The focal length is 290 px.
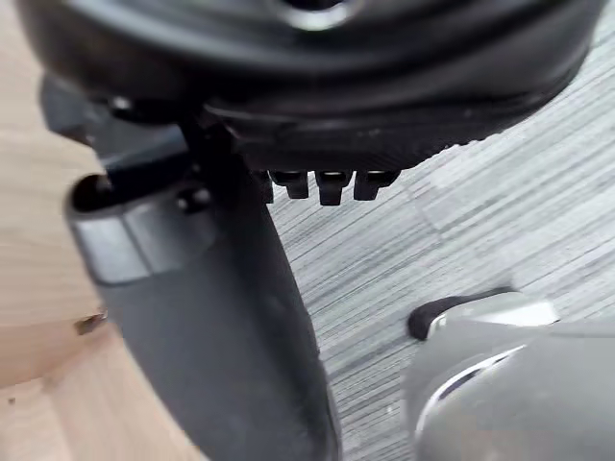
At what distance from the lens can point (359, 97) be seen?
0.168 ft

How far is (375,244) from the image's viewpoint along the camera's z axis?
23.74 inches

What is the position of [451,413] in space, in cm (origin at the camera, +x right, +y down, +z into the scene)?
(8.3, 10.7, 17.4)

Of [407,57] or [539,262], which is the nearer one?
[407,57]

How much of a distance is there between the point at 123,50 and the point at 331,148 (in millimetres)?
39

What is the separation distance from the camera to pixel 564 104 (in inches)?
20.83

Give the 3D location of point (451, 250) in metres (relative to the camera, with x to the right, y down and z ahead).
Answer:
(0.267, 0.028, 0.562)

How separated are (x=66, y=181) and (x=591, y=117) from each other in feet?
2.654

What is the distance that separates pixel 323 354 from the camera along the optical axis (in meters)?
0.621

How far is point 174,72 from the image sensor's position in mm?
45

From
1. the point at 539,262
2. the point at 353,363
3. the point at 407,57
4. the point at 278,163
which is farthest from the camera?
the point at 353,363

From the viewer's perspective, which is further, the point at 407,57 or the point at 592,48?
the point at 592,48

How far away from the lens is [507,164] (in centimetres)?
54.5

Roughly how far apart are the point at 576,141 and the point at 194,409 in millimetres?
709

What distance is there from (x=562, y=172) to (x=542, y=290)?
0.216 meters

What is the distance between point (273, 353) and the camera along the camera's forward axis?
0.208 feet

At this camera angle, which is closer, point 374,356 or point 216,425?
point 216,425

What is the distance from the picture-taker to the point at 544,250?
1.708ft

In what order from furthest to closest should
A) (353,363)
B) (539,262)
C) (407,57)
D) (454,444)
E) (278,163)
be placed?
1. (353,363)
2. (539,262)
3. (454,444)
4. (278,163)
5. (407,57)

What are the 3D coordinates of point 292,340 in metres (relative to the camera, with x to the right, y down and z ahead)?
(-0.005, 0.024, 0.067)

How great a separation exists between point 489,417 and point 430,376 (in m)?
0.060

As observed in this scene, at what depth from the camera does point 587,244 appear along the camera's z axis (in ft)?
1.656

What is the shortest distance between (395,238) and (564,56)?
55.8 centimetres
